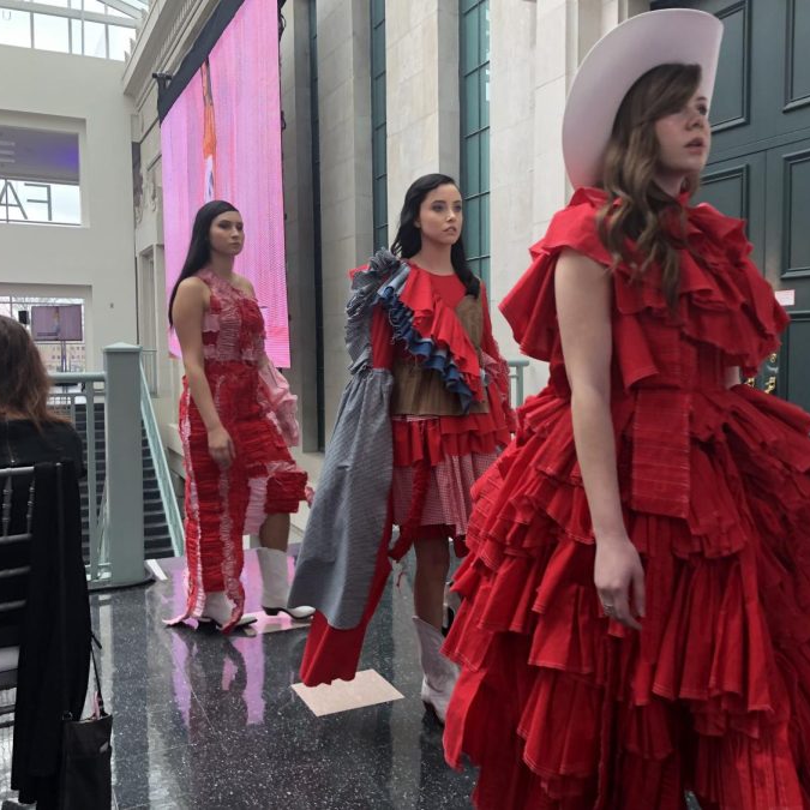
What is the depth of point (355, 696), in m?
2.803
